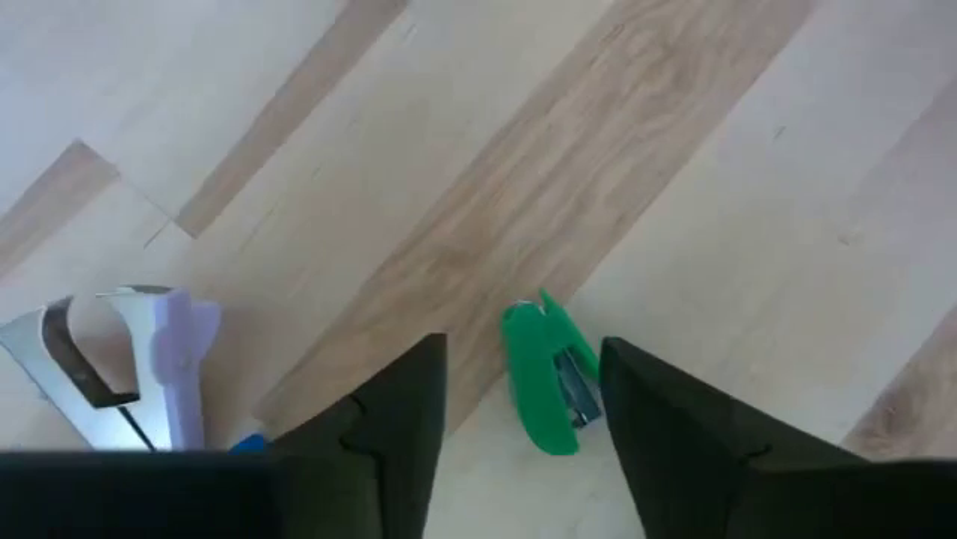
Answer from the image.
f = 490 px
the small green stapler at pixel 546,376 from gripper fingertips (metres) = 0.028
